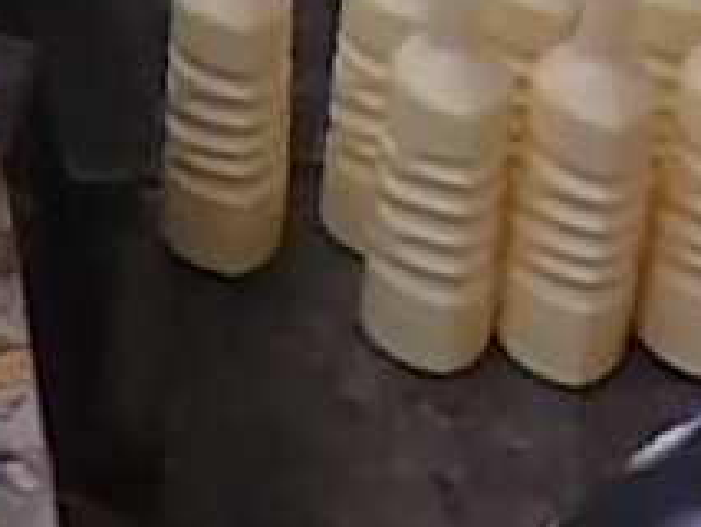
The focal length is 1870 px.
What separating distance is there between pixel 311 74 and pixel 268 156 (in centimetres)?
54.5

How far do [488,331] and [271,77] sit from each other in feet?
0.673

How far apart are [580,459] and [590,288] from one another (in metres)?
0.099

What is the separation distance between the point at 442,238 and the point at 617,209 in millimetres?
98

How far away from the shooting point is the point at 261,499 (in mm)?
996

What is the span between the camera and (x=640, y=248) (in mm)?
1081

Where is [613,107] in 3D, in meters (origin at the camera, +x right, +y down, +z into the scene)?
(0.140, -0.083, 1.023)

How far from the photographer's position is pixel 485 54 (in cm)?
106.8

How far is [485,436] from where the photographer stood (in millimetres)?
1061

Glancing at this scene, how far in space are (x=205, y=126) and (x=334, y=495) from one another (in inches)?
10.18

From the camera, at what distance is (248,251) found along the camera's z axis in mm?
1195

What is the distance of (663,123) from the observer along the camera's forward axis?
1.164 metres

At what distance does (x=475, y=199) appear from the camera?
1055mm

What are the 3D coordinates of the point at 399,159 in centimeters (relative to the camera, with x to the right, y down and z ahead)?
(2.7, -5.7, 103.8)

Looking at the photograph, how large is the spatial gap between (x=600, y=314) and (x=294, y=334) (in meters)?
0.186

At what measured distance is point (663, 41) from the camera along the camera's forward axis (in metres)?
1.124

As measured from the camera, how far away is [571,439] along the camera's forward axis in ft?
3.535

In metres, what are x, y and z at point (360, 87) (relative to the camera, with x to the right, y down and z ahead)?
(0.005, -0.107, 1.152)
